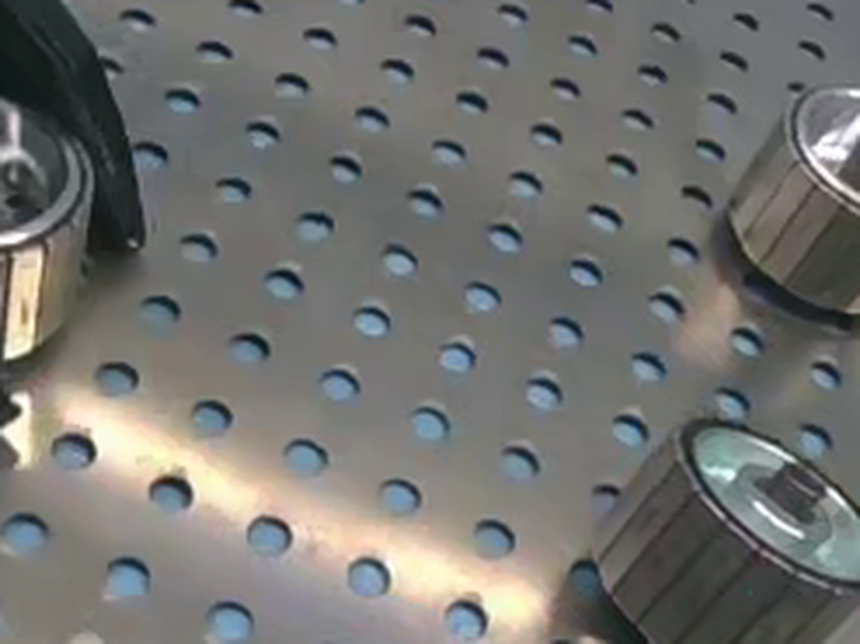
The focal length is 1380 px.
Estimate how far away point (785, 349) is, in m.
0.271
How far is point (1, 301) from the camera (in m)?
0.212
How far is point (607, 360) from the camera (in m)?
0.257
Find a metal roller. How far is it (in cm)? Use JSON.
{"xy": [732, 551], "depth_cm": 19.4}
